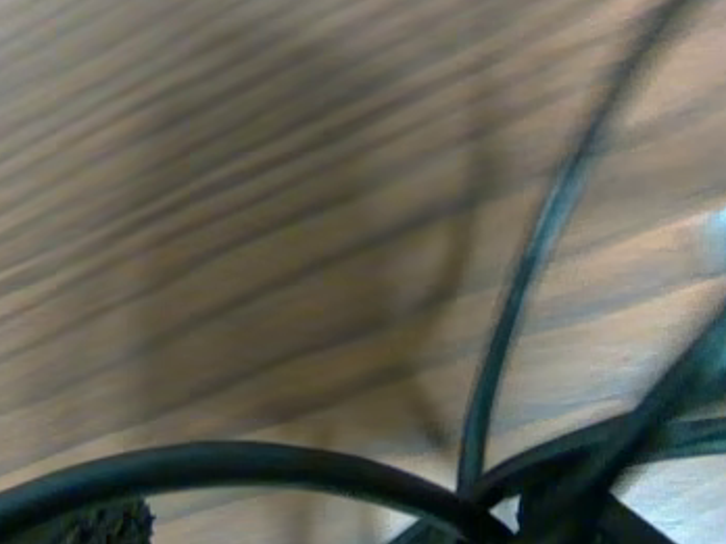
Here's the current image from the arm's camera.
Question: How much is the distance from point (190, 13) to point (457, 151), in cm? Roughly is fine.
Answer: 7 cm

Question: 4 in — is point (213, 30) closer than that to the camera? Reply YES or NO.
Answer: NO

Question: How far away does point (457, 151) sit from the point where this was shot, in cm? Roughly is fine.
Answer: 15 cm

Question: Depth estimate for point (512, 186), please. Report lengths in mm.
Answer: 150 mm

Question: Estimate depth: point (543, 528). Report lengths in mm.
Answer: 82 mm

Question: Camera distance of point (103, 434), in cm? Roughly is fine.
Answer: 15 cm

